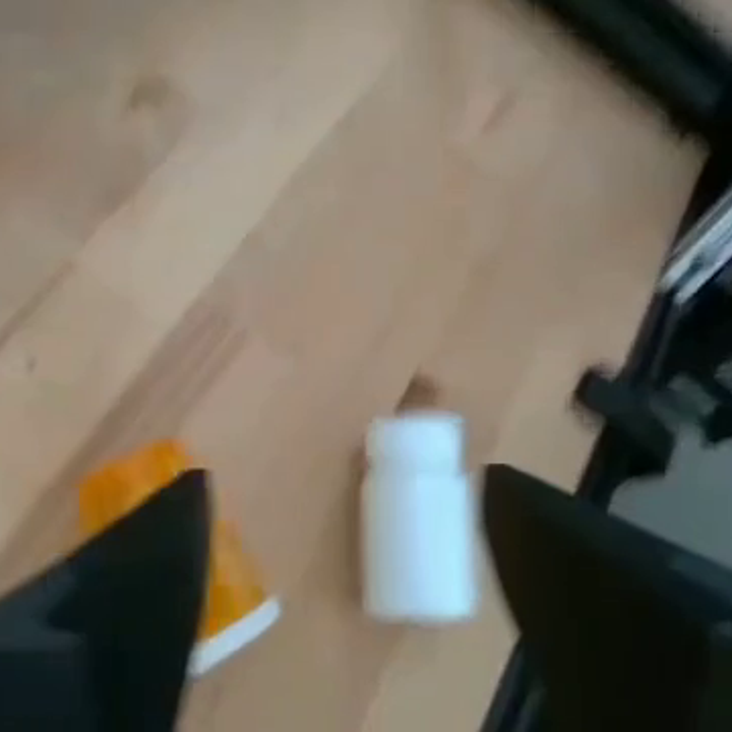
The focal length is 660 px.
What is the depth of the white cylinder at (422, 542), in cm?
24.1
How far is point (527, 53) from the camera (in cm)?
37.7
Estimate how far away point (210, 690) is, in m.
0.221
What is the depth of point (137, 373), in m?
0.247
